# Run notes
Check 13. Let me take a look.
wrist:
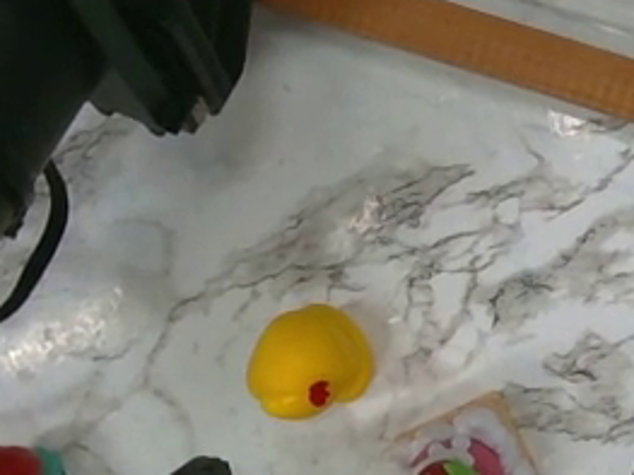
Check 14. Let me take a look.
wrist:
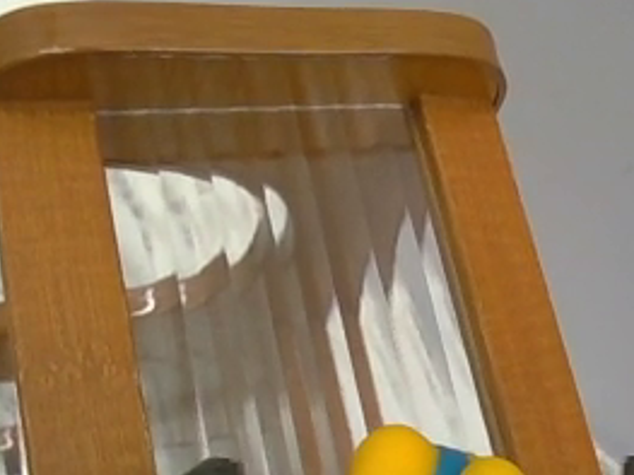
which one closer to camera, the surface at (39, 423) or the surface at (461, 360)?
The surface at (39, 423)
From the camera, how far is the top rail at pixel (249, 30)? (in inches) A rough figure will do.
Approximately 7 inches
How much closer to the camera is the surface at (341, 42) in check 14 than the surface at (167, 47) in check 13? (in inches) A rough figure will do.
4 inches
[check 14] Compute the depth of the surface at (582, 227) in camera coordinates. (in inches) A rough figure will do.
Approximately 17 inches
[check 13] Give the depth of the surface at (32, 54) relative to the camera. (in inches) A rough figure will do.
Approximately 10 inches
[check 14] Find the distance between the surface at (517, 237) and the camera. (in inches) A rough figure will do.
Approximately 8 inches
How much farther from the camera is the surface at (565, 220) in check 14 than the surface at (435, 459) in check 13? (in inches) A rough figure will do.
4 inches
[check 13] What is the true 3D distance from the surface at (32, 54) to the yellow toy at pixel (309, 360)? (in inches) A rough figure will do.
Approximately 5 inches
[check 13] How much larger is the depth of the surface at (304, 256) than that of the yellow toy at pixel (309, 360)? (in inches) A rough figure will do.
Approximately 2 inches
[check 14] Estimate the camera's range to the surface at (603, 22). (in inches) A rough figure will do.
Approximately 14 inches
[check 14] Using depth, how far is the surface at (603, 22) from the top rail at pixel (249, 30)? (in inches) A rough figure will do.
Approximately 8 inches
